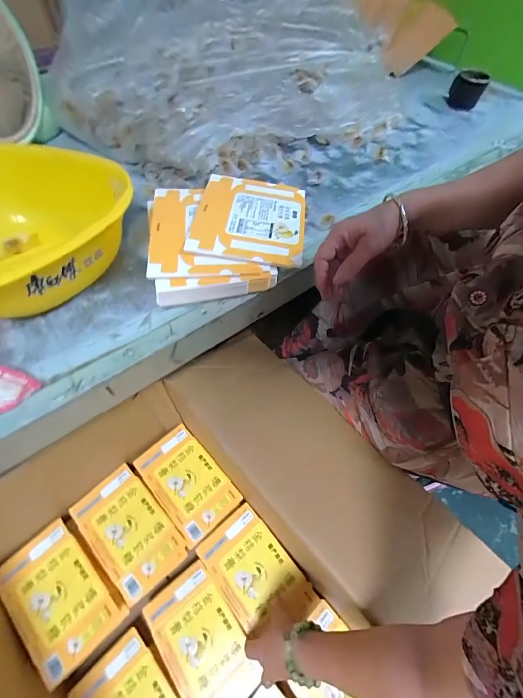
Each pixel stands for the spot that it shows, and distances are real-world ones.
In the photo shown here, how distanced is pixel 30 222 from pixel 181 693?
64.9 cm

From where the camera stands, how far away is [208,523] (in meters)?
0.507

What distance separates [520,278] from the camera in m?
0.205

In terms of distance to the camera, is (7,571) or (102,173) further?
(7,571)

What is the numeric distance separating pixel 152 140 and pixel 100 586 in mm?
650

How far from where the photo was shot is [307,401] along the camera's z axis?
473 mm

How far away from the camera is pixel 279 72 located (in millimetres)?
535

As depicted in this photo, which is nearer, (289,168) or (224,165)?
(224,165)

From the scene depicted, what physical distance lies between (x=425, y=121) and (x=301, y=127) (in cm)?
31.4

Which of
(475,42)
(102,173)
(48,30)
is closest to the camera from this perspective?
(102,173)

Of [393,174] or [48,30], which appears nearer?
[393,174]

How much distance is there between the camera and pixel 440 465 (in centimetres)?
37.4

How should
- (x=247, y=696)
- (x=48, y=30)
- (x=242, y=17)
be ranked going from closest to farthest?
(x=247, y=696)
(x=242, y=17)
(x=48, y=30)

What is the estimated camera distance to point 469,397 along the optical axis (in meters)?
0.210

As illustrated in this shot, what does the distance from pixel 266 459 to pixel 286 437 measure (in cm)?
4.0

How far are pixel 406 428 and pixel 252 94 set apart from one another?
51.1 cm

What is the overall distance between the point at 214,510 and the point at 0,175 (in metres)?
0.520

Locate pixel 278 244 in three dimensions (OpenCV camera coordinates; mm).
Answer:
(21, -126, 387)

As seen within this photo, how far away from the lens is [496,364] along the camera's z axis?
19.7cm

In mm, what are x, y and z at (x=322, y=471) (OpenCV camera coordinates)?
(80, 161, 419)

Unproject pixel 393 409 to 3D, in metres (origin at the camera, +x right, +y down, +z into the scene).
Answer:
(0.162, 0.074, 0.388)

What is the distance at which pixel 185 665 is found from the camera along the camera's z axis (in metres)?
0.452

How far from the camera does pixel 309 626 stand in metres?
0.362
